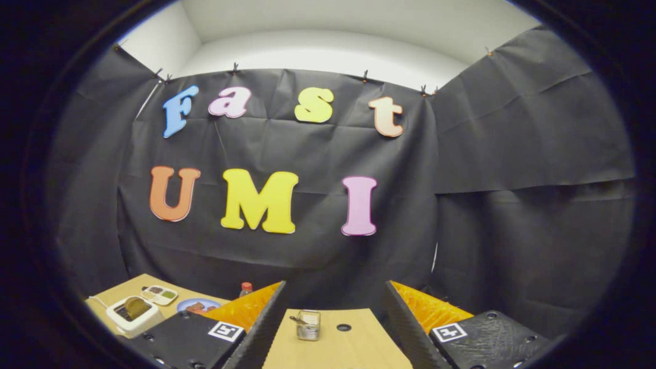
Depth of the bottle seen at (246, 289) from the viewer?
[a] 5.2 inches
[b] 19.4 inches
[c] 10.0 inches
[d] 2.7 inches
b
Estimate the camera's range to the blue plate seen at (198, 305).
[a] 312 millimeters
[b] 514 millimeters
b
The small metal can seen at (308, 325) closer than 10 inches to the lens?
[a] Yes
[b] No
b
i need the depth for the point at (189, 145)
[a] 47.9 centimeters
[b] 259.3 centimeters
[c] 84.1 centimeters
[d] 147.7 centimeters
c
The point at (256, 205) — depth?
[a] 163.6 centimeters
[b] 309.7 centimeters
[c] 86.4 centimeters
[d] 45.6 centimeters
c
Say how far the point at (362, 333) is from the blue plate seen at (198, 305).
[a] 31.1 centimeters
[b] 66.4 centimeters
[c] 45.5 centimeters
b
